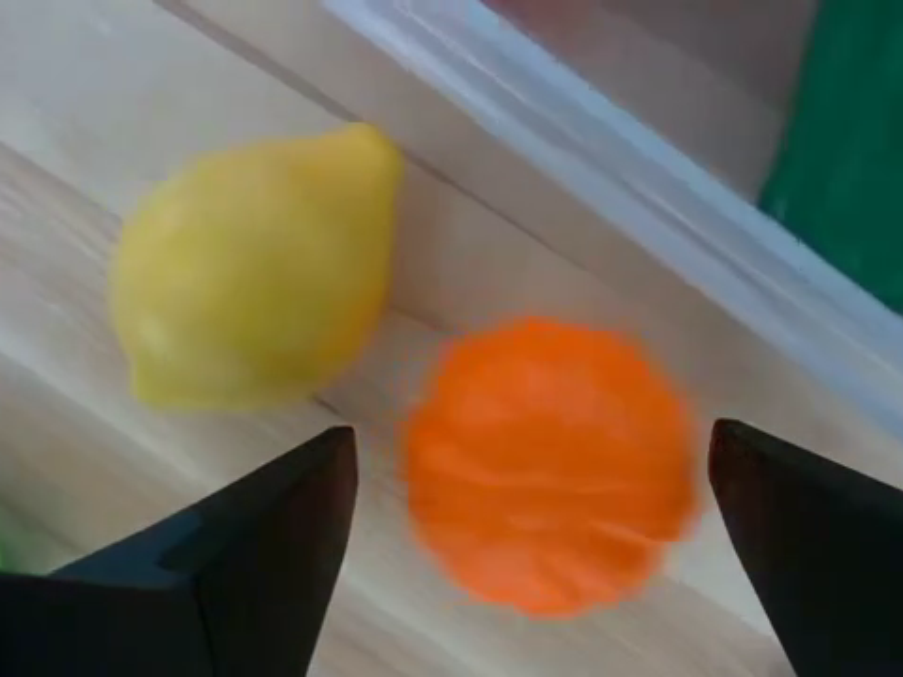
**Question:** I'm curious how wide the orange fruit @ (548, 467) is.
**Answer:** Around 4.7 centimetres, I'd say.

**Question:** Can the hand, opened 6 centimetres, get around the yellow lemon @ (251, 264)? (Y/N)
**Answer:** Y

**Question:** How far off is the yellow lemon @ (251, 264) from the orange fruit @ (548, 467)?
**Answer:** The distance is about 5.4 centimetres.

